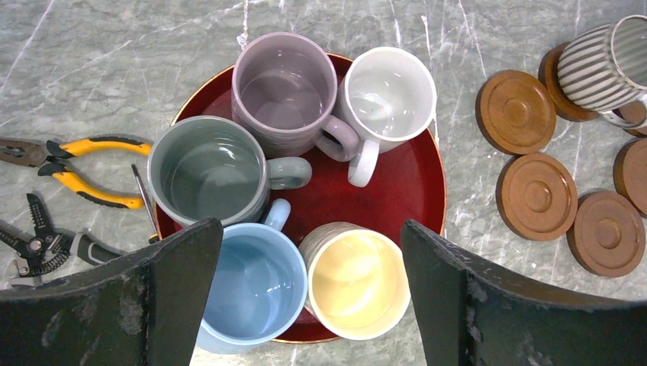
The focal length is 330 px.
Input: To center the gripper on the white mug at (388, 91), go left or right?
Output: Hmm, right.
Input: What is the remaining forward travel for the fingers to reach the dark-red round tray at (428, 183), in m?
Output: 0.163 m.
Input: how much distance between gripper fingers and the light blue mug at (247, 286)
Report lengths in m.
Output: My estimate: 0.204 m.
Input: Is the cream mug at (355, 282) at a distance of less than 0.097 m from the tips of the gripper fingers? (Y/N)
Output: N
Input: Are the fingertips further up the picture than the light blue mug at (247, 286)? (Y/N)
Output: Y.
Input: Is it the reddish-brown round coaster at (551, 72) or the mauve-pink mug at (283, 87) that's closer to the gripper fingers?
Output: The nearer one: the mauve-pink mug.
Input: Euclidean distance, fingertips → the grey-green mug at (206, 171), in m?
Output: Around 0.220 m to the grey-green mug at (206, 171).
